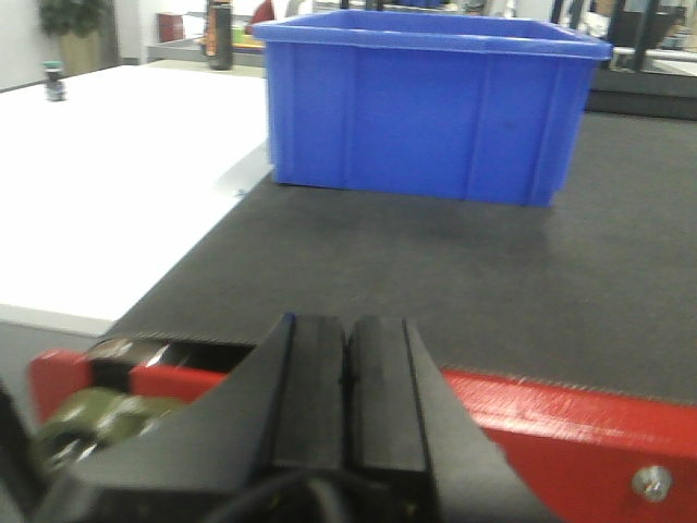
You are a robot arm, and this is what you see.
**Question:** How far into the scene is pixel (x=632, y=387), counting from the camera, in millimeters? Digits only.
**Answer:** 320

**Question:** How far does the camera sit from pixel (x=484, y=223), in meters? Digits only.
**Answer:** 0.536

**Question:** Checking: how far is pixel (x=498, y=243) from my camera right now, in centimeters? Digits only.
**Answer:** 49.7

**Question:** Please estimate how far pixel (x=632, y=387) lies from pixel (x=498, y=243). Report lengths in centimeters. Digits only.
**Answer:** 19.7

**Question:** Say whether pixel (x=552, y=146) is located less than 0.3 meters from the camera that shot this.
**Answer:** No.

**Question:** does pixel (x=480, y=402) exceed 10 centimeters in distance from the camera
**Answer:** Yes.

